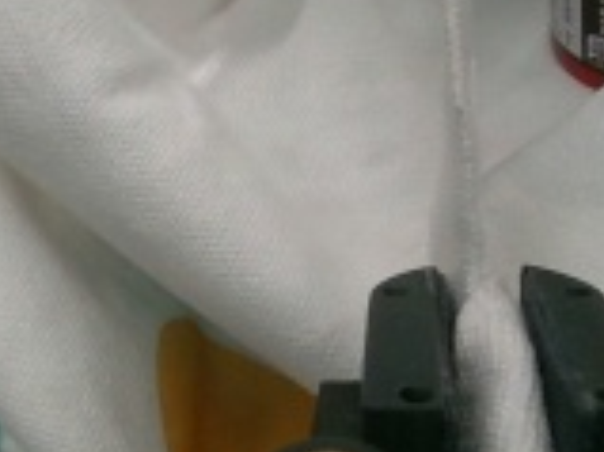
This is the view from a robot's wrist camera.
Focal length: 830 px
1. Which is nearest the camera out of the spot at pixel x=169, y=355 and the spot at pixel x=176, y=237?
spot at pixel x=176, y=237
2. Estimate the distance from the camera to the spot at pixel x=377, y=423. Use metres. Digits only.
0.076
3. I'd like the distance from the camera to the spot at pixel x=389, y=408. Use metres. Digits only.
0.075
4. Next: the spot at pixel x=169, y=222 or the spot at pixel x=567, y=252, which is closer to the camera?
spot at pixel x=169, y=222
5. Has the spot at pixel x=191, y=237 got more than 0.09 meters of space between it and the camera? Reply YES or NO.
YES.
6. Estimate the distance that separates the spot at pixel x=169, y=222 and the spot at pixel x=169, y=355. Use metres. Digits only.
0.037
